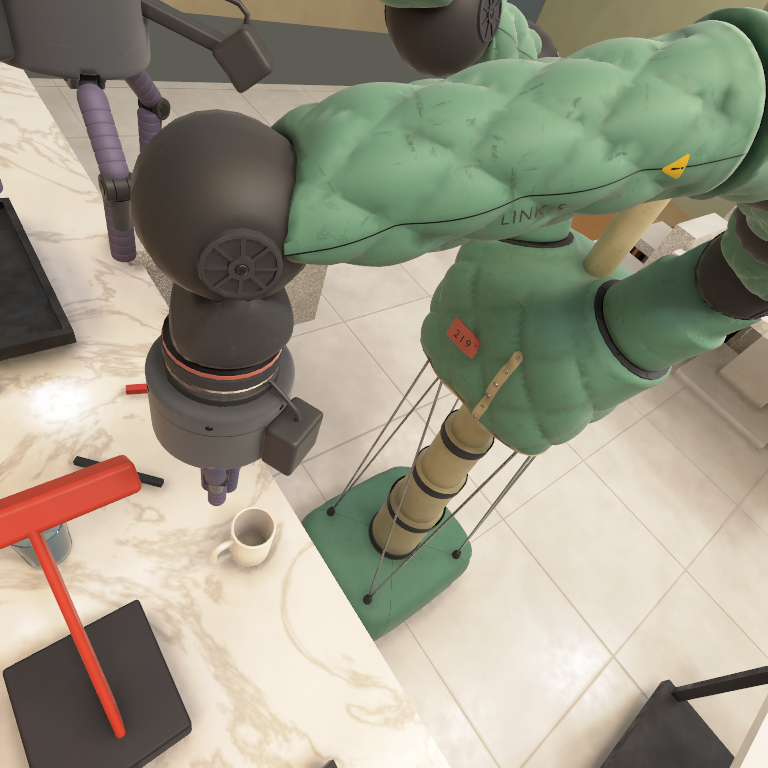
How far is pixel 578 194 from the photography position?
215 mm

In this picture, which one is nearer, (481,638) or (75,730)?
(75,730)

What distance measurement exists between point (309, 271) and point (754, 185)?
142.5cm

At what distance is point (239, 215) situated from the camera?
0.592ft

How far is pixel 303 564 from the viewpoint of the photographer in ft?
2.83

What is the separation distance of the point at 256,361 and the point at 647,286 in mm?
614

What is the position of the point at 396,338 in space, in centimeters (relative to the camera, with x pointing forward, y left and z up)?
(252.5, -6.4, 23.2)

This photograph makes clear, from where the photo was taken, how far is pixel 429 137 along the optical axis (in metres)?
0.19

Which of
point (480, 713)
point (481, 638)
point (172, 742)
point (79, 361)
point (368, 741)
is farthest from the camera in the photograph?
point (481, 638)

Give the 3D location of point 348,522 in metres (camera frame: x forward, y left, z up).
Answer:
(1.615, 0.116, -0.451)

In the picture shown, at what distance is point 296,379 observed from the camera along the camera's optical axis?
217.8 cm

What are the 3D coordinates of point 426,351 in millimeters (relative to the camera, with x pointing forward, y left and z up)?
(947, -81, 62)

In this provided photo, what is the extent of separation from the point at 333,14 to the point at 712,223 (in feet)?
15.27

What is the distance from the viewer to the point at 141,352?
1.04 m

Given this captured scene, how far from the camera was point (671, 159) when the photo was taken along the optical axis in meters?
0.22

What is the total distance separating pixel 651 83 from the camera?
0.20m

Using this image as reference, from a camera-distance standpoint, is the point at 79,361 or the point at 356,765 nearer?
the point at 356,765

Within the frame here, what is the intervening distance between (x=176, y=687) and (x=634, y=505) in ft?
7.11

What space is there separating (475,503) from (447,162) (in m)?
1.96

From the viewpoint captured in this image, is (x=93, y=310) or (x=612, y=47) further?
(x=93, y=310)

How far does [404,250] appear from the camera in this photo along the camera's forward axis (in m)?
0.21

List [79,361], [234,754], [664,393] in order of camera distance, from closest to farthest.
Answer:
[234,754]
[79,361]
[664,393]

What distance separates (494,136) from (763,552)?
9.435 feet
